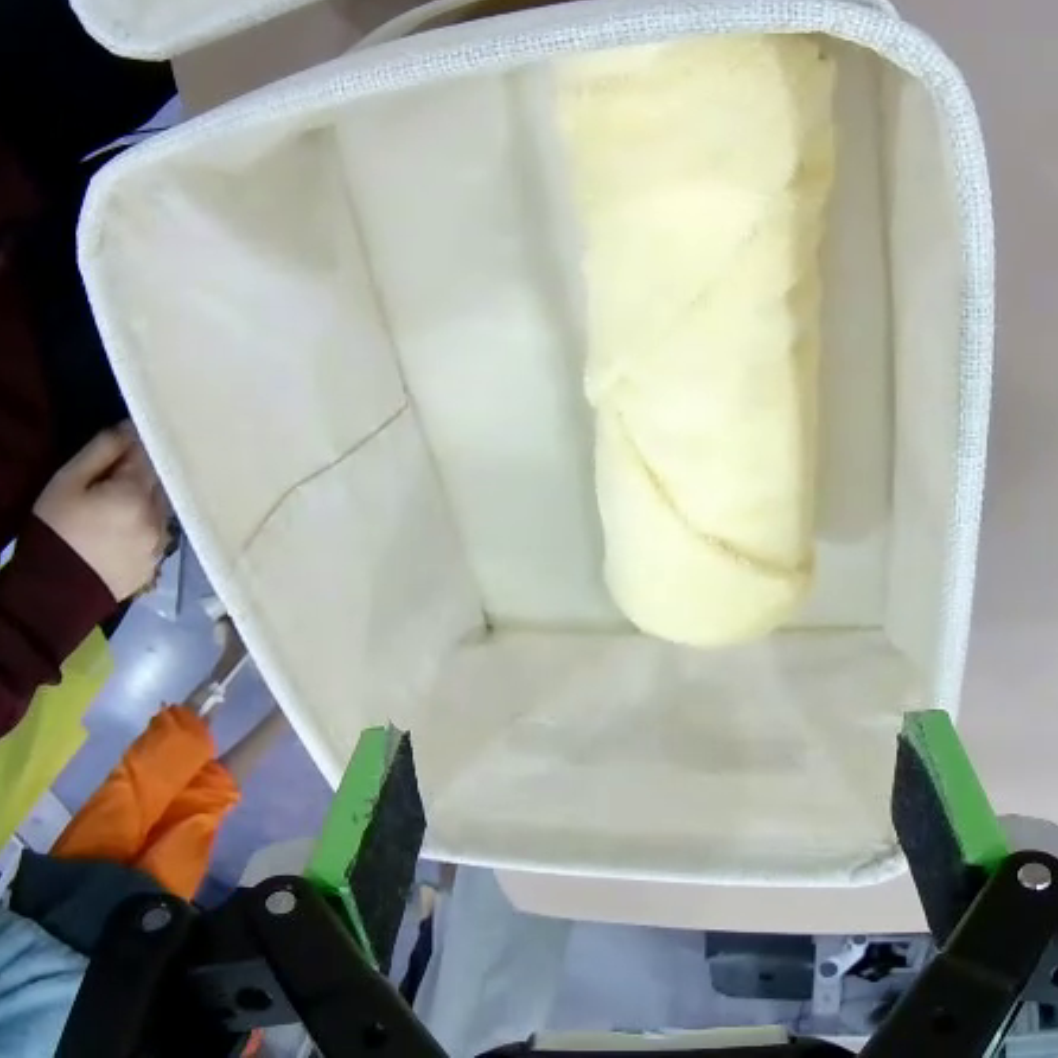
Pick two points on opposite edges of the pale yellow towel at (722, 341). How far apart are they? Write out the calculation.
Actual size ≈ 7.1 cm
Opposite edges: (587, 341), (821, 341)
Size in pixels = 821 - 587 = 234 px
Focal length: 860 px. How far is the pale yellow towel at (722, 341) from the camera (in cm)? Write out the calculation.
Distance from the camera = focal length * actual size / size in pixels = 860 * 7.1 / 234 = 26.1 cm
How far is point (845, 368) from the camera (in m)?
0.316
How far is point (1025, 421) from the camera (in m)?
0.319
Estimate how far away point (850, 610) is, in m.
0.383
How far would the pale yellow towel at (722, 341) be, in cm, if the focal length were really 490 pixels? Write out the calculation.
Distance from the camera = focal length * actual size / size in pixels = 490 * 7.1 / 234 = 14.9 cm
